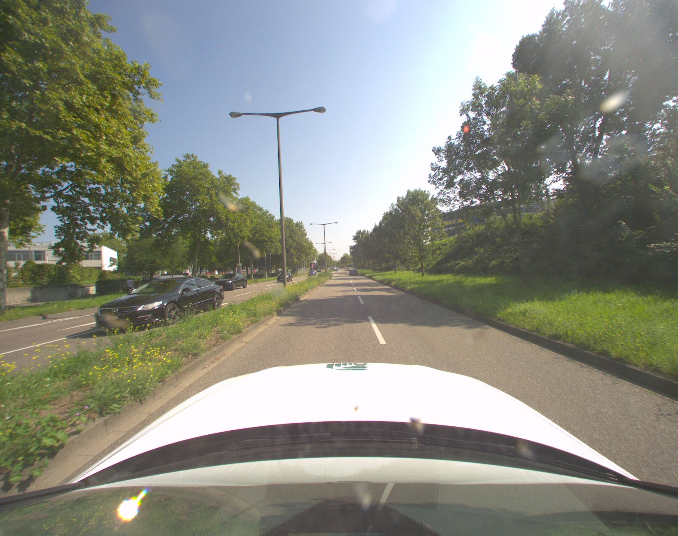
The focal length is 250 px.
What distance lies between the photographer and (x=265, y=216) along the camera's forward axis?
139ft

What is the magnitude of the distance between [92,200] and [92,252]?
3.73 meters

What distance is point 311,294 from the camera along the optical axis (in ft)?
51.6

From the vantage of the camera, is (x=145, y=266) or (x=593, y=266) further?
(x=145, y=266)

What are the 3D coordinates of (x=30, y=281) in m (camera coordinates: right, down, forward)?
(-24.64, 1.17, 19.93)

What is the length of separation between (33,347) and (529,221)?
83.4 ft

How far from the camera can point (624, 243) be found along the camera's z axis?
8.46m

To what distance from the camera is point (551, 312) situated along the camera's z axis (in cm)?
561

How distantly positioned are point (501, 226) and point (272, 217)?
32236 millimetres

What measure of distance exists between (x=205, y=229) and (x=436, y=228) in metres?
24.8

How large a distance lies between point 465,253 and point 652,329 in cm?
2461

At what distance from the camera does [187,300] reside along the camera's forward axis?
8364mm

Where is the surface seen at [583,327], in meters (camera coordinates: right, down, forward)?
(4.17, 1.04, 4.41)

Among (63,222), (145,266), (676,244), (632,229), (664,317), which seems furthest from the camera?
(145,266)

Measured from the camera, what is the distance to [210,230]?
29612mm

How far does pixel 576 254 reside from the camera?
12689 mm

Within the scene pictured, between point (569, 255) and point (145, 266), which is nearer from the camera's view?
point (569, 255)

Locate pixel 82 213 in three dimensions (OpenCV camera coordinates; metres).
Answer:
(-16.36, -3.27, 15.89)

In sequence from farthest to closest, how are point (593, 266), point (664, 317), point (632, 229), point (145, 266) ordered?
point (145, 266)
point (593, 266)
point (632, 229)
point (664, 317)

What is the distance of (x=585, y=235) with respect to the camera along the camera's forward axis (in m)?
12.4

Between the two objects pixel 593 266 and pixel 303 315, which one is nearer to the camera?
pixel 303 315

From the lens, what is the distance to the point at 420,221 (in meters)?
26.4

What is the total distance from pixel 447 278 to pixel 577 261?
336 inches
